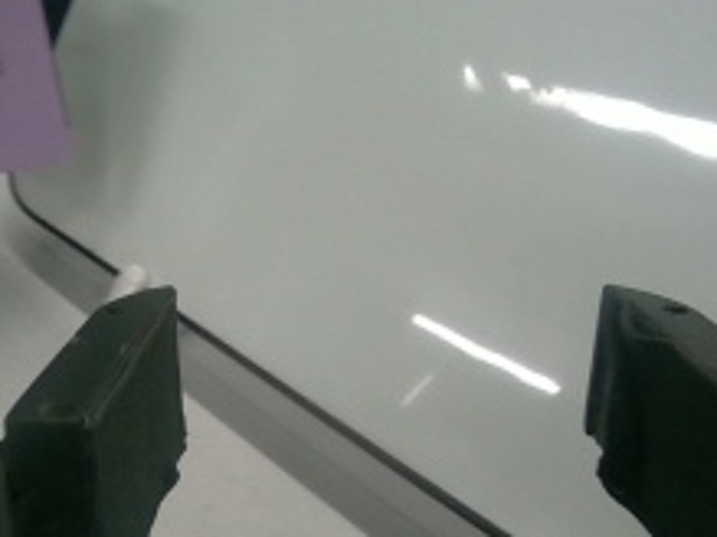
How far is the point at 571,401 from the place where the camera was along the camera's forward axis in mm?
167

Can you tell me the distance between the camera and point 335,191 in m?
0.217

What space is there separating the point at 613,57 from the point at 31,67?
18.1 centimetres

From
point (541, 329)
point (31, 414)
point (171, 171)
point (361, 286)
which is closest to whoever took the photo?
point (31, 414)

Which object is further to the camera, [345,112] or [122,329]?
[345,112]

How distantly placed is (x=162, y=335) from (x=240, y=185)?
15.6 centimetres

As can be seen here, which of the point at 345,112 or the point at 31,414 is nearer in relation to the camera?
the point at 31,414

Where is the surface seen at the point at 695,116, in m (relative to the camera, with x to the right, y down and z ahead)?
(0.076, -0.034, 0.167)

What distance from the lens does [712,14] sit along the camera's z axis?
0.169 meters

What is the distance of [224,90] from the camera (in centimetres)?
25.2

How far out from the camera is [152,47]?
10.97 inches

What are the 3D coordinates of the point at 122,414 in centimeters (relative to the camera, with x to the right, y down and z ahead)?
(-2.5, 1.5, 7.2)

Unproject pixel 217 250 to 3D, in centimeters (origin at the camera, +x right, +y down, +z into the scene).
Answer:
(-4.7, -0.6, 23.8)

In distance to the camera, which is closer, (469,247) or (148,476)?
(148,476)

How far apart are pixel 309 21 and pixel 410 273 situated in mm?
97

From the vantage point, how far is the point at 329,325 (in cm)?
20.8

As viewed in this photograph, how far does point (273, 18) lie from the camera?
246mm

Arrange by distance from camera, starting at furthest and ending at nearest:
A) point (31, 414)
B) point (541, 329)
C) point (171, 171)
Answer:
point (171, 171) → point (541, 329) → point (31, 414)

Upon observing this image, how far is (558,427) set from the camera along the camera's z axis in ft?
0.549

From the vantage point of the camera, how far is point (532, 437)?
0.557 feet

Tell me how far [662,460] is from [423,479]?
10.5 cm

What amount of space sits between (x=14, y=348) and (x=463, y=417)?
0.184 m

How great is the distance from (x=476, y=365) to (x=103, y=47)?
8.42 inches
